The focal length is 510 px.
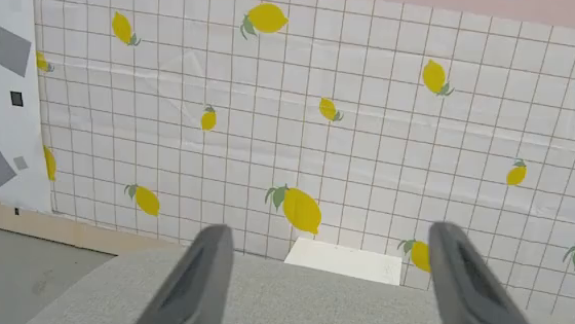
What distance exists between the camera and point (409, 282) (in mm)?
994

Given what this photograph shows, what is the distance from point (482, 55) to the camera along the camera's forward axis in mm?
852

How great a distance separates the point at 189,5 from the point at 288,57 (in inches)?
7.89

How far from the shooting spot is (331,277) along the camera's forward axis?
49.8 centimetres

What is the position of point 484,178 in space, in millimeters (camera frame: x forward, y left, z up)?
(905, -358, -29)

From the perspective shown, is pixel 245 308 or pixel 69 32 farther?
pixel 69 32

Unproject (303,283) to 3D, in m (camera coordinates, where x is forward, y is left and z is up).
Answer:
(0.481, -0.015, -0.117)

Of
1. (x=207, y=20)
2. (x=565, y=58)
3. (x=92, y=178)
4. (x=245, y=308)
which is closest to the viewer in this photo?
(x=245, y=308)

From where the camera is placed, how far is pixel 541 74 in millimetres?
837

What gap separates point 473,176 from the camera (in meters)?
0.910

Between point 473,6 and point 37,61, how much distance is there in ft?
2.747

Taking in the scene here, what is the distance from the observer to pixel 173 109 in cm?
101.6

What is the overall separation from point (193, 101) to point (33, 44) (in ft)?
1.130

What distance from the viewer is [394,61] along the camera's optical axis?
2.917ft

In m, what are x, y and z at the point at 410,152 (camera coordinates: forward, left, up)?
(0.927, -0.226, 0.018)

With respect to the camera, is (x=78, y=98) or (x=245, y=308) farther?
(x=78, y=98)

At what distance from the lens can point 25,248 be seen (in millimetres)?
1185

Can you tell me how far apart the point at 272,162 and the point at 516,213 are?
1.544 ft

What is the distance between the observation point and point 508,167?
2.917ft

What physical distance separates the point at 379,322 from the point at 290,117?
58.8 centimetres

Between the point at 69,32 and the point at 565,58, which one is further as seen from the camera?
the point at 69,32

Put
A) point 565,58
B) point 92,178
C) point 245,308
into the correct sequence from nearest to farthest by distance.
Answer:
point 245,308 → point 565,58 → point 92,178

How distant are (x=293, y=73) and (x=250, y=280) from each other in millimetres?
535
